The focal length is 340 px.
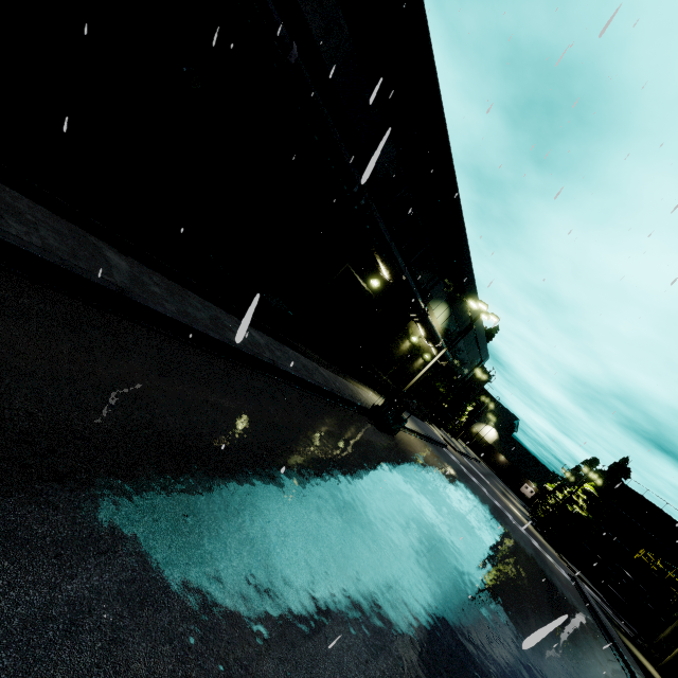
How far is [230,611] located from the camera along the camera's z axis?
3379 millimetres

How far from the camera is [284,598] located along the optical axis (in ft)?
13.2

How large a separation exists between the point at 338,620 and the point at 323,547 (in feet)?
3.62

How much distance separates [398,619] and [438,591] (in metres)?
2.45

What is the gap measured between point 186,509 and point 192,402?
224cm

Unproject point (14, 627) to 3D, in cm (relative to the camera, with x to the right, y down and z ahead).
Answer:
(-209, 185, 218)

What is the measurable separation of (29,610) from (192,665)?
1309 mm

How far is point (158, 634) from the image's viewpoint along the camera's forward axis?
9.05ft

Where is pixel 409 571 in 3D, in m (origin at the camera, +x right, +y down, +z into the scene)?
(1.47, 4.86, 7.09)

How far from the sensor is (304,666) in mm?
3521

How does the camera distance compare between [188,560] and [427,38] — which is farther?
[427,38]

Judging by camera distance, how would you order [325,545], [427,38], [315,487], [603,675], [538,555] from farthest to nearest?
[538,555] > [603,675] > [427,38] > [315,487] > [325,545]

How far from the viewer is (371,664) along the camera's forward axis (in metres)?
4.24

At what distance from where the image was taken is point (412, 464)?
16.3m

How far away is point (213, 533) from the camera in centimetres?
399

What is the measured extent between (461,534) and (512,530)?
661 inches

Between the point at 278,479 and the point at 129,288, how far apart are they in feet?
15.8

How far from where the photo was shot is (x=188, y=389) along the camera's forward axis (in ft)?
20.0

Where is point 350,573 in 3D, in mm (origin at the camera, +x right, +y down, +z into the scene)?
(178, 3756, 5426)

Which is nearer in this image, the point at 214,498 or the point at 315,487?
the point at 214,498

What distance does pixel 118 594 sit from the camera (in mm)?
2760

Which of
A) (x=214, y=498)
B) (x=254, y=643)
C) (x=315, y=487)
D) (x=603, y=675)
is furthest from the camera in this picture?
(x=603, y=675)

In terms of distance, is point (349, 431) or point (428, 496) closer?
point (349, 431)
